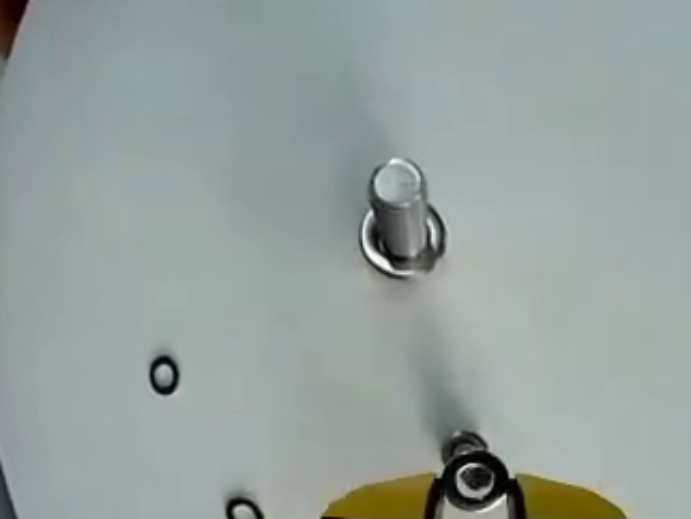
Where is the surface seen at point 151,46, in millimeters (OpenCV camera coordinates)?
(-149, -153, 286)

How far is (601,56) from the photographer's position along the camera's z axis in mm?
224

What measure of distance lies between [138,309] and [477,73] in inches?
8.73

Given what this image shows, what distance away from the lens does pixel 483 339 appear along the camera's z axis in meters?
0.19

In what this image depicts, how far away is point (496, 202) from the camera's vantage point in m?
0.21

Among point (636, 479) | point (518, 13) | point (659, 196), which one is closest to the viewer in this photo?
point (636, 479)

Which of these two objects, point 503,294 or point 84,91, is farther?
point 84,91

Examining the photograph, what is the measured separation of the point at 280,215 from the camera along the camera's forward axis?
224 mm

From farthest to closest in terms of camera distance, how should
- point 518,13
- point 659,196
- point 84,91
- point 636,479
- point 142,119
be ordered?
point 84,91 > point 142,119 > point 518,13 > point 659,196 > point 636,479

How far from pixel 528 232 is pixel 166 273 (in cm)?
18.3

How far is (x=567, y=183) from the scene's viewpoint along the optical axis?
0.20 metres

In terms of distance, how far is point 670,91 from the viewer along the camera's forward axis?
0.21 m

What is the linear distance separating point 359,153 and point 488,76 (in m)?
0.09

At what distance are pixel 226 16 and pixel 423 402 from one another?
0.28 metres

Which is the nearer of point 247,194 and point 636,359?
point 636,359

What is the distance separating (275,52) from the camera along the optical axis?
0.26m

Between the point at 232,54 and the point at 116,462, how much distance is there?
24.4cm

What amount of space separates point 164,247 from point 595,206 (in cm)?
22.2

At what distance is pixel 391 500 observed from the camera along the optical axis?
0.292 feet

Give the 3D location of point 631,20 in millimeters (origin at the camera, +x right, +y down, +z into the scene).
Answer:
(181, -168, 231)

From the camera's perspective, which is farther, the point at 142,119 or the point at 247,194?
the point at 142,119

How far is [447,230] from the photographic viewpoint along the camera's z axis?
0.21 meters

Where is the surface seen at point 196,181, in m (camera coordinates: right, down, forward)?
(-0.083, -0.043, 0.240)
